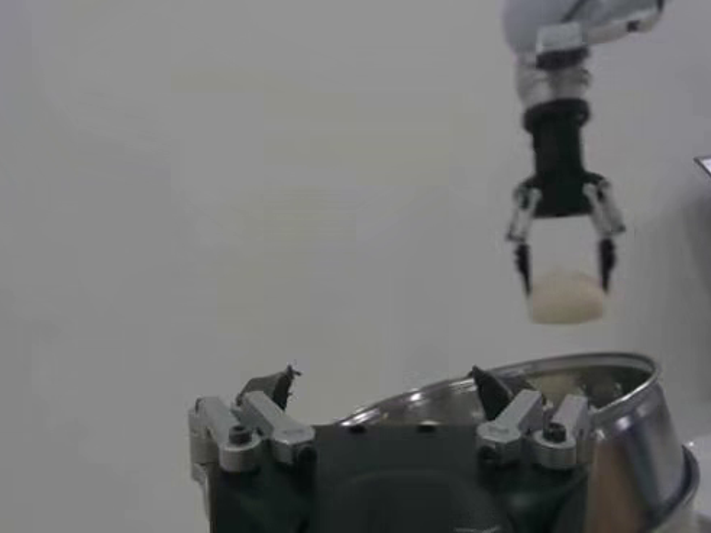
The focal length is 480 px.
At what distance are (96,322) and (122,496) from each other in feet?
0.74

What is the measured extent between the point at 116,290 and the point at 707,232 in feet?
3.75

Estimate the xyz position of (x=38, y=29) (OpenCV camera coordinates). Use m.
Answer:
(-0.434, -0.323, 0.653)

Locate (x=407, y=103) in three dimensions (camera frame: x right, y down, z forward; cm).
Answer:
(8.9, -27.8, 82.2)

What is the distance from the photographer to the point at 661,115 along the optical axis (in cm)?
104.0

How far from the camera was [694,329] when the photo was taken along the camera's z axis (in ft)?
3.11

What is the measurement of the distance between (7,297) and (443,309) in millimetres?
619

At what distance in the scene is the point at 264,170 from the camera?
28.57 inches

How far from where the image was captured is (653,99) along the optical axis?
1041 millimetres

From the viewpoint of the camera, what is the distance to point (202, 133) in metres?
0.70

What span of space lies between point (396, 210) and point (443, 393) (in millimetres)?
355

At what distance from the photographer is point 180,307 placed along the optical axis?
2.166 feet

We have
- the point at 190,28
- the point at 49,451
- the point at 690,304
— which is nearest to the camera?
the point at 49,451

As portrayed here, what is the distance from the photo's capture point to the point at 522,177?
2.870 feet

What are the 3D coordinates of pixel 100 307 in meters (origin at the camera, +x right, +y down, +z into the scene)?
(-0.338, 0.055, 0.630)

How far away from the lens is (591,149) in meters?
0.96

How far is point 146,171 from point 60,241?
5.74 inches

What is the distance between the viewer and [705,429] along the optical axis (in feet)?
2.58

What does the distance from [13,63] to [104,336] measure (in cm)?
38.6

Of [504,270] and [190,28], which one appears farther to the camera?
[504,270]

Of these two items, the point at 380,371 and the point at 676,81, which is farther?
the point at 676,81

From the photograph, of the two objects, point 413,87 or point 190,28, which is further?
point 413,87

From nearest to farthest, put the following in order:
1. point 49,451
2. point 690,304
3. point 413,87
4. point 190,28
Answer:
point 49,451, point 190,28, point 413,87, point 690,304
